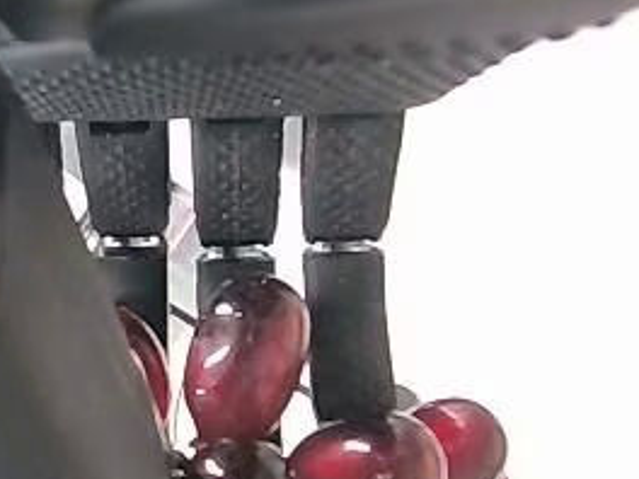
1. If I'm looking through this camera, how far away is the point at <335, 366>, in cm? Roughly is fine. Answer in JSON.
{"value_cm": 14}
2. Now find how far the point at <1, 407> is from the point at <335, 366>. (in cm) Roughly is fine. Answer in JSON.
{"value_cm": 9}
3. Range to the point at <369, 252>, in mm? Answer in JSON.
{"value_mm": 141}
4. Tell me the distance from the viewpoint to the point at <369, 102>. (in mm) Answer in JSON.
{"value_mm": 94}
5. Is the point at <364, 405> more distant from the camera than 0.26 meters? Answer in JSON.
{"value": false}
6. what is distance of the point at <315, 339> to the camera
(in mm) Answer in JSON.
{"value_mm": 136}
